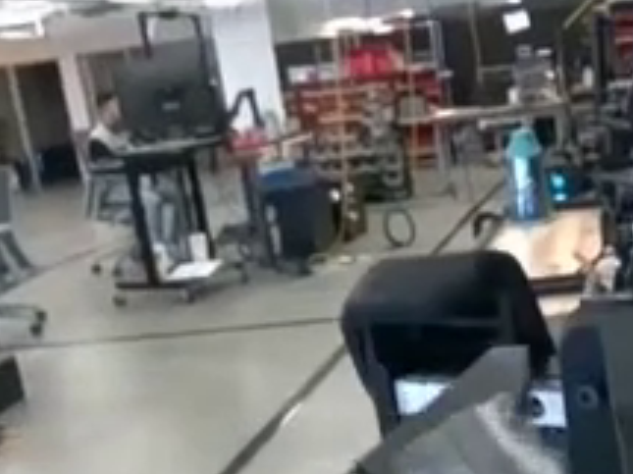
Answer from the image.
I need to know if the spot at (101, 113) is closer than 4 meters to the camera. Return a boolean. false
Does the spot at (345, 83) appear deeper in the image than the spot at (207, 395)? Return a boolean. true
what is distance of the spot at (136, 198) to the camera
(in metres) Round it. 6.4 meters
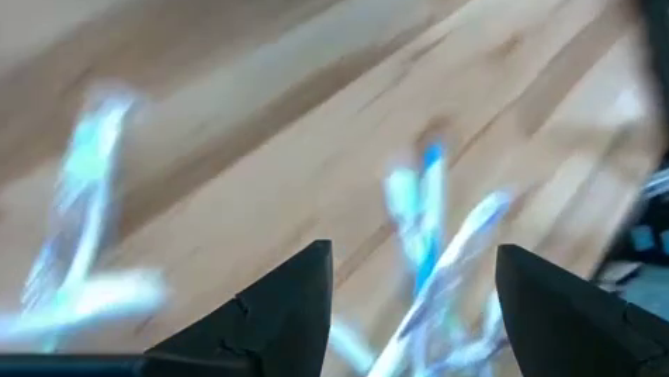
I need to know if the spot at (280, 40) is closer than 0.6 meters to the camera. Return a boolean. true
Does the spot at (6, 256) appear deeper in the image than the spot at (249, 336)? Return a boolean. true
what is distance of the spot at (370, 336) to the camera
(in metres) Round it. 0.3 meters
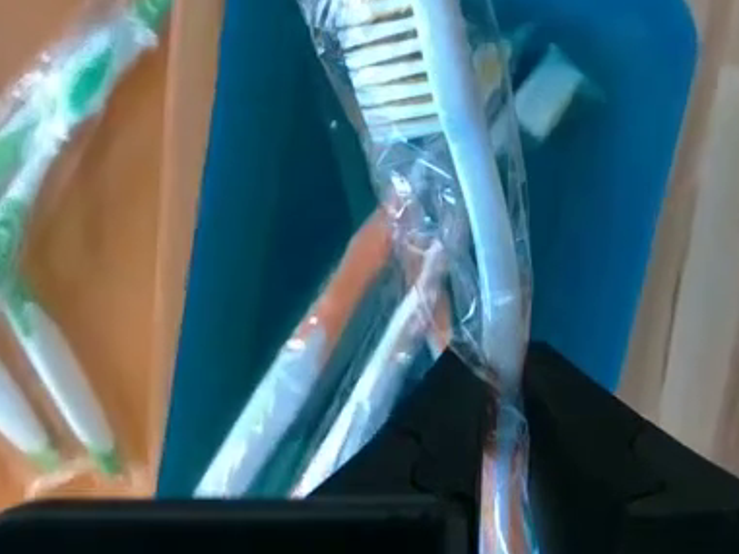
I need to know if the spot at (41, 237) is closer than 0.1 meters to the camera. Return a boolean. false
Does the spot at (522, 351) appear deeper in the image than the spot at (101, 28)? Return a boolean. false
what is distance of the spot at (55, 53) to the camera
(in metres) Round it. 0.2 meters
